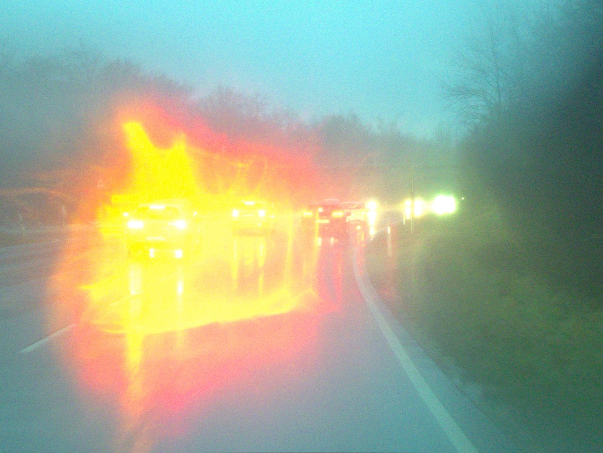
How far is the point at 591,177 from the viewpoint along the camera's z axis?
103ft

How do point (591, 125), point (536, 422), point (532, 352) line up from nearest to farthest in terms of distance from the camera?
1. point (536, 422)
2. point (532, 352)
3. point (591, 125)

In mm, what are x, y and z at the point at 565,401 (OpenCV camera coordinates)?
(2185, 1439, 10706)

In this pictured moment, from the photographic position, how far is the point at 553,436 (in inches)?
381

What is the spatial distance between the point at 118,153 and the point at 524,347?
61815 millimetres

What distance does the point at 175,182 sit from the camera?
246 feet

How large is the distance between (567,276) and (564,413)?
61.8ft

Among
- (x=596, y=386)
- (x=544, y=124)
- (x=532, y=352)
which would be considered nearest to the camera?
(x=596, y=386)

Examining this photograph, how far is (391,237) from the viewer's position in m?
34.9

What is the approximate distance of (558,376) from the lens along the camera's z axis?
1208 cm

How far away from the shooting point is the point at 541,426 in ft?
32.5

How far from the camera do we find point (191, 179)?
75167 millimetres

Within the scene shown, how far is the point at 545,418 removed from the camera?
396 inches

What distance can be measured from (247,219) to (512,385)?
48098mm

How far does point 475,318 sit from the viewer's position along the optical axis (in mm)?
17981

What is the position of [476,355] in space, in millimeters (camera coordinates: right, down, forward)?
(1904, 1395, 14046)

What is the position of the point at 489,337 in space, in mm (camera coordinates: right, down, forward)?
(2322, 1357, 15955)

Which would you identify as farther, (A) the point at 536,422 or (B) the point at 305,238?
(B) the point at 305,238

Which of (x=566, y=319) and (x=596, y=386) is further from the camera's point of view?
(x=566, y=319)

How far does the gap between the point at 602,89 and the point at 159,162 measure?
160ft

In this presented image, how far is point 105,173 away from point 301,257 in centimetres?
3041

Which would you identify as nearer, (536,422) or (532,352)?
(536,422)

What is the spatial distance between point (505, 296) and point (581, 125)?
11984 mm
